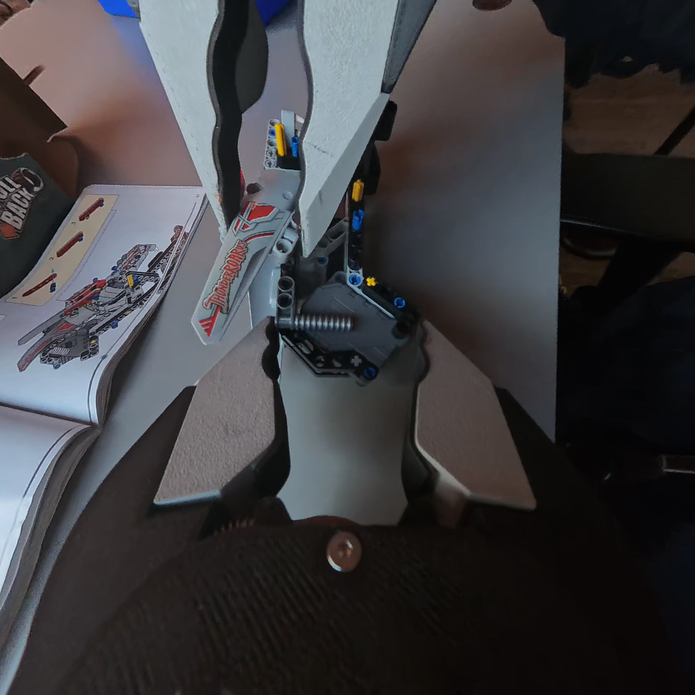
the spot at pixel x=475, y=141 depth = 0.217 meters
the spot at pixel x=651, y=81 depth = 1.182 meters
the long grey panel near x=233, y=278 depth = 0.112 meters
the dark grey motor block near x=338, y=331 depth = 0.132 meters
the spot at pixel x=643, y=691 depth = 0.039 meters
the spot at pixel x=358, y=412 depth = 0.157 meters
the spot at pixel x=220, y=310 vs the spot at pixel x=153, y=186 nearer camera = the spot at pixel x=220, y=310
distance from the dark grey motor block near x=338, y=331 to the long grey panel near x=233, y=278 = 0.048 meters
